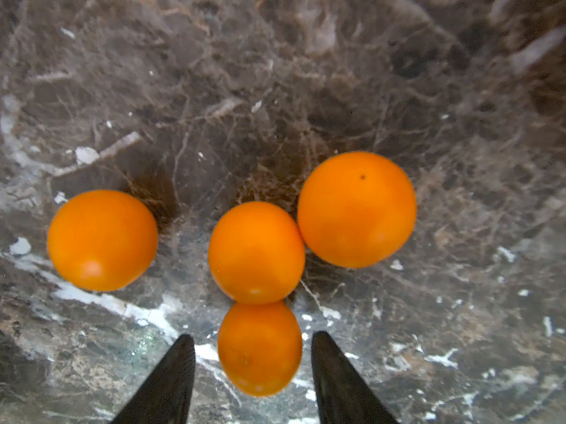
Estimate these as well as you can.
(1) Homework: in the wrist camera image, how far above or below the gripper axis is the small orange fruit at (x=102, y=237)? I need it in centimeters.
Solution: Up 4.8 cm
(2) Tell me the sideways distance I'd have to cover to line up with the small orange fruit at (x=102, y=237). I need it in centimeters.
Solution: Left 4.7 cm
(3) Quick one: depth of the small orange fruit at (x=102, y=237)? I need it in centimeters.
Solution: 7.3 cm
